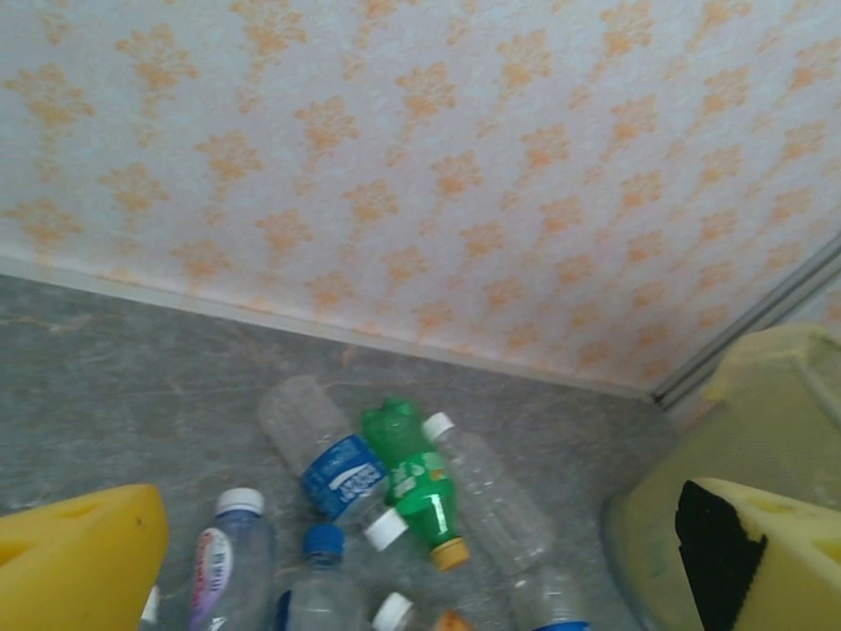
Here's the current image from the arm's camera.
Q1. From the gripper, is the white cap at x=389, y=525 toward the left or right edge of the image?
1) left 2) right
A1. 1)

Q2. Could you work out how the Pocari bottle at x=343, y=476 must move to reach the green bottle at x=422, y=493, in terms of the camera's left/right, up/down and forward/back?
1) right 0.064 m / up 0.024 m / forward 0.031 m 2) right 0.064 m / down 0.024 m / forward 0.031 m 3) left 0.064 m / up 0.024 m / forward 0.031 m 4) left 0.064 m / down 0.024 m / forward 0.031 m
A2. 2)

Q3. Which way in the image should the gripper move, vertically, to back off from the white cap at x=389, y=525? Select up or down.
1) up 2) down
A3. 1)

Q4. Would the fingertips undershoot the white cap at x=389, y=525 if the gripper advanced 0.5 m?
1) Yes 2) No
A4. 2)

